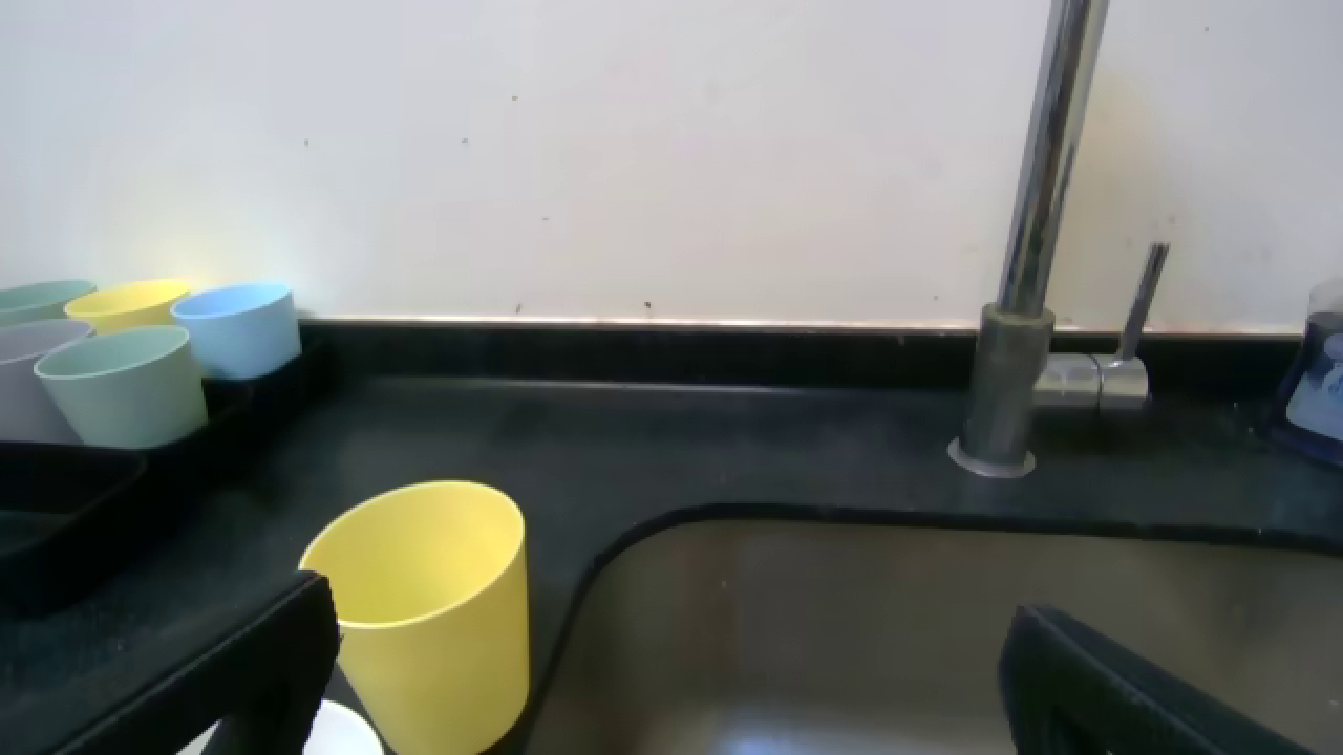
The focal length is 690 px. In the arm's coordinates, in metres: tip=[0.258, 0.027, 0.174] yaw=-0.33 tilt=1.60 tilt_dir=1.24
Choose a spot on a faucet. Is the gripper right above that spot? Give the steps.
Faucet: at (1039, 231)
Where the gripper would land: below the picture
Error right in the picture ≈ 0.185 m
Error up in the picture ≈ 0.286 m
Picture right, in the arm's axes = (cos(yaw), sin(yaw)) = (cos(-0.33), sin(-0.33)) = (0.946, -0.324)
Picture up, in the arm's axes = (-sin(yaw), cos(yaw)) = (0.324, 0.946)
Move = error right · picture right + error up · picture up = 0.185 · (0.946, -0.324) + 0.286 · (0.324, 0.946) = (0.268, 0.211) m
New position = tip + move = (0.258, 0.027) + (0.268, 0.211) = (0.526, 0.238) m
Distance to move = √(0.268² + 0.211²) = 0.341 m
Lined up (within 0.02 m)? 0.341 ≥ 0.02, so no
